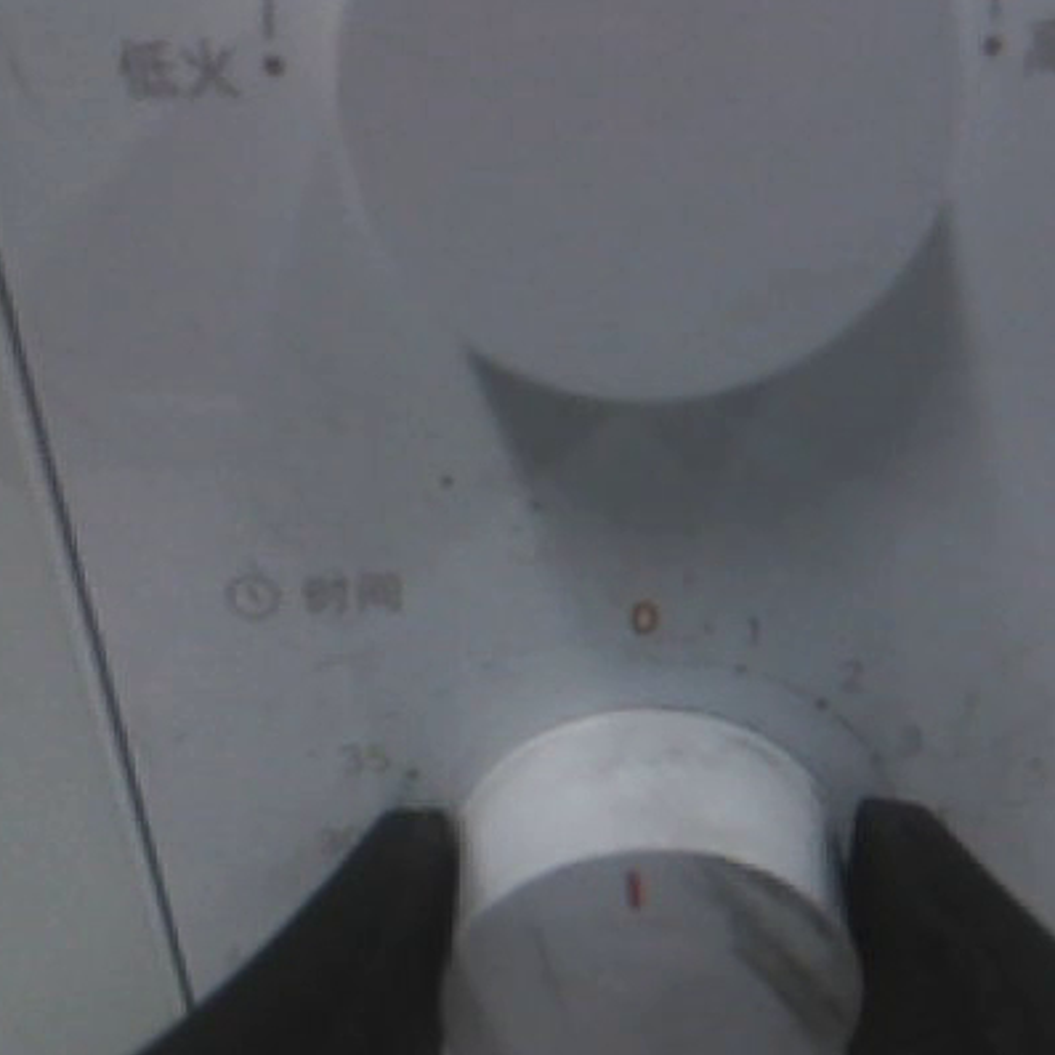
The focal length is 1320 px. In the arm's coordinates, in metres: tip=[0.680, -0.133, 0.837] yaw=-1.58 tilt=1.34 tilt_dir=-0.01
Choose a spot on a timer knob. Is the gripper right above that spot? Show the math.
Timer knob: pixel (641, 902)
Going straight down, the gripper lands at: (642, 901)
Gap right in the picture ≈ -0.001 m
Gap up in the picture ≈ -0.009 m
Picture right, in the arm's axes = (cos(yaw), sin(yaw)) = (cos(-1.58), sin(-1.58)) = (-0.009, -1.000)
Picture up, in the arm's axes = (-sin(yaw), cos(yaw)) = (1.000, -0.009)
Move = gap right · picture right + gap up · picture up = -0.001 · (-0.009, -1.000) + (-0.009) · (1.000, -0.009) = (-0.009, 0.001) m
New position = tip + move = (0.680, -0.133) + (-0.009, 0.001) = (0.671, -0.132) m
Distance to move = √((-0.009)² + 0.001²) = 0.009 m
Lined up (within 0.02 m)? 0.009 < 0.02, so yes
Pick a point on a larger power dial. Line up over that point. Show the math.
Larger power dial: pixel (655, 158)
Going straight down, the gripper lands at: (642, 901)
Gap right in the picture ≈ -0.002 m
Gap up in the picture ≈ -0.004 m
Picture right, in the arm's axes = (cos(yaw), sin(yaw)) = (cos(-1.58), sin(-1.58)) = (-0.009, -1.000)
Picture up, in the arm's axes = (-sin(yaw), cos(yaw)) = (1.000, -0.009)
Move = gap right · picture right + gap up · picture up = -0.002 · (-0.009, -1.000) + (-0.004) · (1.000, -0.009) = (-0.004, 0.002) m
New position = tip + move = (0.680, -0.133) + (-0.004, 0.002) = (0.676, -0.131) m
Distance to move = √((-0.004)² + 0.002²) = 0.004 m
Lined up to begin with (within 0.02 m)? 0.004 < 0.02, so yes
